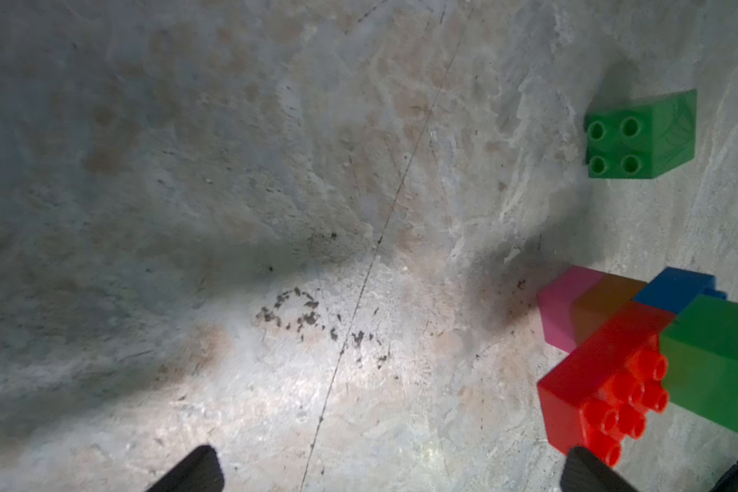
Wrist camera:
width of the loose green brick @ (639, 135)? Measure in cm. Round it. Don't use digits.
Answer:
three centimetres
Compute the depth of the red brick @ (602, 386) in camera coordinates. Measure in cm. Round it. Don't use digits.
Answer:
thirteen centimetres
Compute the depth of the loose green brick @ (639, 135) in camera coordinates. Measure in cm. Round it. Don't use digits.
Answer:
seventeen centimetres
